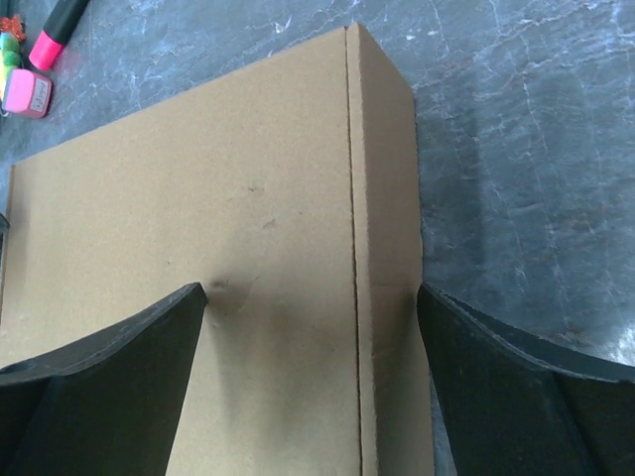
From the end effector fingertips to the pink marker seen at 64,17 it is 38 cm.
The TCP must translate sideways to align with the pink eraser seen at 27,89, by 27 cm to the left.
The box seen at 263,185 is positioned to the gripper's left.
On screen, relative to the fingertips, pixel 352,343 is lower.
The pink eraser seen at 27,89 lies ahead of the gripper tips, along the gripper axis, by 26 cm.
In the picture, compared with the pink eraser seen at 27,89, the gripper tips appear lower.
